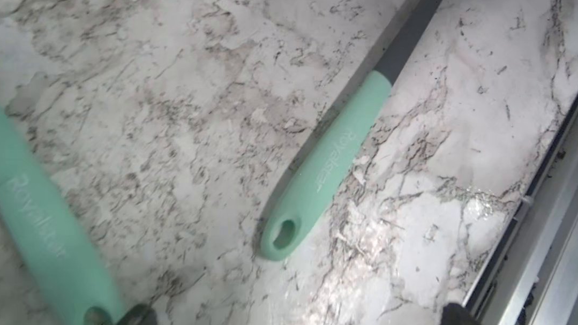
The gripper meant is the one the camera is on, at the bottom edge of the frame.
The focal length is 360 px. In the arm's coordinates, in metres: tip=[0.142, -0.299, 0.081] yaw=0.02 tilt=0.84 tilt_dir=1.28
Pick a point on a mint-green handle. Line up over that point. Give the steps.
Mint-green handle: pixel (306, 198)
Spot straight below the gripper: (239, 288)
Error right in the picture ≈ 0.028 m
Error up in the picture ≈ 0.036 m
Picture right, in the arm's axes = (cos(yaw), sin(yaw)) = (cos(0.02), sin(0.02)) = (1.000, 0.020)
Picture up, in the arm's axes = (-sin(yaw), cos(yaw)) = (-0.020, 1.000)
Move = error right × picture right + error up × picture up = 0.028 × (1.000, 0.020) + 0.036 × (-0.020, 1.000) = (0.027, 0.037) m
New position = tip + move = (0.142, -0.299) + (0.027, 0.037) = (0.169, -0.262) m
Distance to move = √(0.027² + 0.037²) = 0.046 m
Lined up before the move (within 0.02 m)? 0.046 ≥ 0.02, so no
